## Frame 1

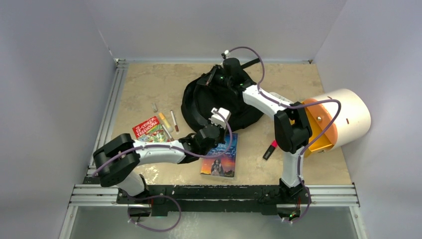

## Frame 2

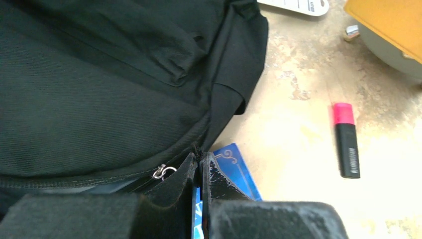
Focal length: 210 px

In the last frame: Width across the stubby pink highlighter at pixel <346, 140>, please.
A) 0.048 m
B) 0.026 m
B)
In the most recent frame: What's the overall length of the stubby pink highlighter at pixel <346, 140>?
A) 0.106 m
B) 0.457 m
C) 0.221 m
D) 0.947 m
A)
